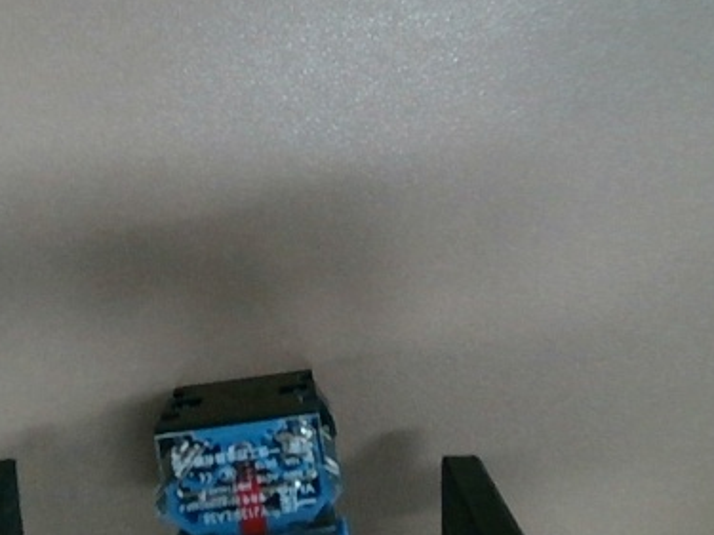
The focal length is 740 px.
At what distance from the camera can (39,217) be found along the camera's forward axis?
0.162 meters

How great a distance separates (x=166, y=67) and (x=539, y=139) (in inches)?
3.41

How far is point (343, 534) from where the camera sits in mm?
160

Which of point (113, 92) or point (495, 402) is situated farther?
point (495, 402)

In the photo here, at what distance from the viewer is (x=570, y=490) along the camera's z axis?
188 millimetres

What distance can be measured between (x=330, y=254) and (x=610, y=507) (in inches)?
3.63

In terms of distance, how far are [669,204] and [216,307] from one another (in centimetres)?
10.8

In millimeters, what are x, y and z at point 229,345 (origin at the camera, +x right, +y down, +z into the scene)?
(-30, 18, 173)

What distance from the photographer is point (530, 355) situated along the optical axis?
0.181 metres

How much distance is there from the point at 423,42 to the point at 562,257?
0.195 ft

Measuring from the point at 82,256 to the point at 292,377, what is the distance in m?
0.056

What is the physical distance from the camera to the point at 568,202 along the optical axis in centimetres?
17.6

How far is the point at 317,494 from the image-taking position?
15.7cm

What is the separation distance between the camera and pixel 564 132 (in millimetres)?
173

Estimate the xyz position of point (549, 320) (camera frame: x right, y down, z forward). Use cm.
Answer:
(4.5, 1.2, 18.0)

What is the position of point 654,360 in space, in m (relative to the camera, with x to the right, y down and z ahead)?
(0.070, 0.022, 0.185)

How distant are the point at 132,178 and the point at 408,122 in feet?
0.211

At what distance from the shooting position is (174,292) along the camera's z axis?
0.169 metres

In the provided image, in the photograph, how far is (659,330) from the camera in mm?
184

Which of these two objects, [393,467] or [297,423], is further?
[393,467]
